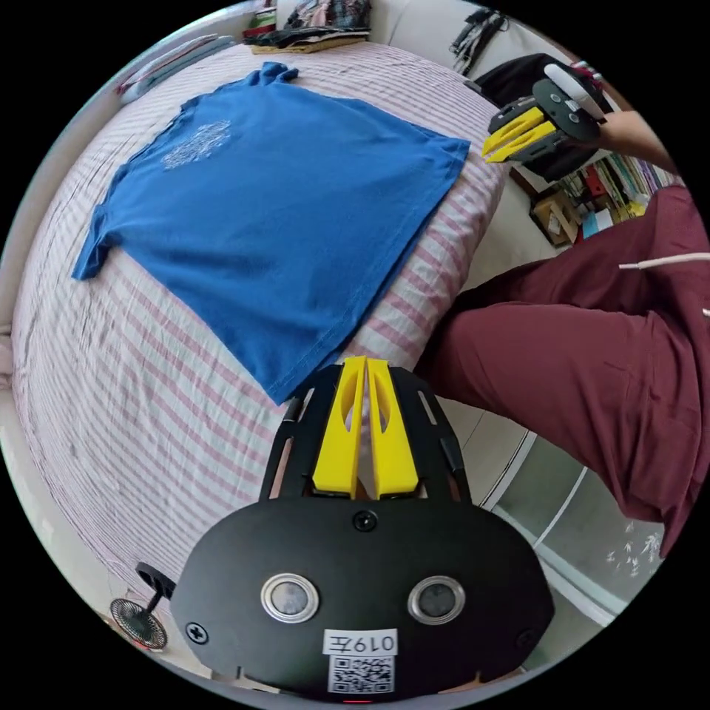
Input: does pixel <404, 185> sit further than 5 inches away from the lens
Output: yes
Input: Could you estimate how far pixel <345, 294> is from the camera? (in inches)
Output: 11.2 inches
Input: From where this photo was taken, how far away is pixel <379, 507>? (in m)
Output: 0.050 meters
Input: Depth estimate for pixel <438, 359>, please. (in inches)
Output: 16.6 inches
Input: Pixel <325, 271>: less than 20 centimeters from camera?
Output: no
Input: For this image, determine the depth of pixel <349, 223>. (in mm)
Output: 274 millimeters
